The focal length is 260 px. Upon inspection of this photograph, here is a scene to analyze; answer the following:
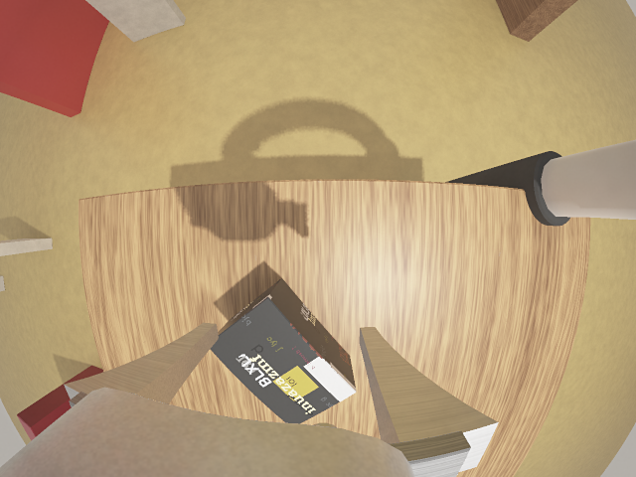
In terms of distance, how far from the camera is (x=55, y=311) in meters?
0.959

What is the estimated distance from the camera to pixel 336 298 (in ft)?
0.819

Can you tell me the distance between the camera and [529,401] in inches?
10.03

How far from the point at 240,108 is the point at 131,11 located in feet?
2.515

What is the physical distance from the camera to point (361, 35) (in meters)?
0.834

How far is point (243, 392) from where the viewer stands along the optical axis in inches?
10.23

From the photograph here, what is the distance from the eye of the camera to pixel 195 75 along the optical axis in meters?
0.860

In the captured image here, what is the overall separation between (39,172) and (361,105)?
5.984 feet

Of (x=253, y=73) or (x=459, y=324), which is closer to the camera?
(x=459, y=324)

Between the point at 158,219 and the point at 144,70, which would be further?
the point at 144,70

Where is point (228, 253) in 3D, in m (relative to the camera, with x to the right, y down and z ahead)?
(-0.088, 0.015, 0.249)

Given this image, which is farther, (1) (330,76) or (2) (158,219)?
(1) (330,76)

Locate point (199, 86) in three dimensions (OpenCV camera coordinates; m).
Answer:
(-0.475, -0.606, 0.864)

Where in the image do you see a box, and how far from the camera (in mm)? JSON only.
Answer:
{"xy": [285, 356], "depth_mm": 187}

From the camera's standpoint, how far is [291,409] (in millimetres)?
191

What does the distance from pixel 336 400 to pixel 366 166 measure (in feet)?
2.611

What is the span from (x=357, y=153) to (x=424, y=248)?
69.5 centimetres

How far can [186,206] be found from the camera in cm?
24.7
